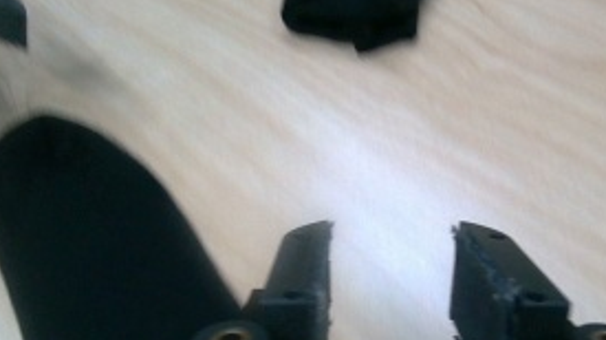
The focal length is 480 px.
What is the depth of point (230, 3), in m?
0.303
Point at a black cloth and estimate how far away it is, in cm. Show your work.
Pixel: (353, 9)
Endpoints: (283, 14), (417, 14)
Size in the image = 417 - 283 = 134 px
Real size ≈ 7.4 cm
Depth = focal length · real size / size in the image = 480 · 7.4 / 134 = 26.5 cm
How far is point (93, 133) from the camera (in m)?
0.246
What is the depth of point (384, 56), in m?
0.262
